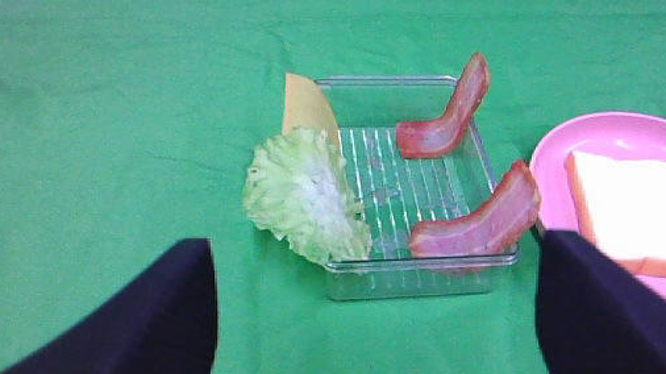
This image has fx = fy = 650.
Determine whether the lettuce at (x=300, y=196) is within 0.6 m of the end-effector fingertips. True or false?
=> true
